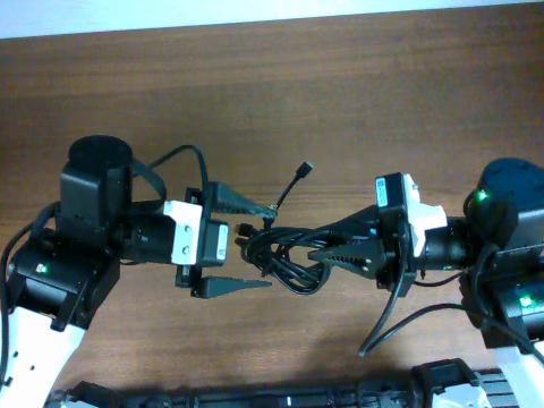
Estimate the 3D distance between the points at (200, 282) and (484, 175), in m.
0.289
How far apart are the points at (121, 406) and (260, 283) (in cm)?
32.1
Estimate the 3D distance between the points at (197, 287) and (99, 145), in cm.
17.0
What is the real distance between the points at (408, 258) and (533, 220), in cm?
11.4
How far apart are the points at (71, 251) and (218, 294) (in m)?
0.144
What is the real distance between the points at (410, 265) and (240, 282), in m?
0.167
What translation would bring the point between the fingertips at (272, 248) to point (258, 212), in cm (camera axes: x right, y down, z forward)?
-1.4, -3.9, 0.9
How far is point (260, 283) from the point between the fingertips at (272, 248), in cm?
4.3
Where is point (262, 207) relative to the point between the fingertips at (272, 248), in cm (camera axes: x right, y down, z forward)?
-1.1, -4.4, -0.7
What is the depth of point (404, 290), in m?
0.529
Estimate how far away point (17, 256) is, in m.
0.470
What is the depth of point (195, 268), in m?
0.553
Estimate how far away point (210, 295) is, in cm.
50.4
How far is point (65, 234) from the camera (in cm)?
48.9
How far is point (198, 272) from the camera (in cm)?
55.3
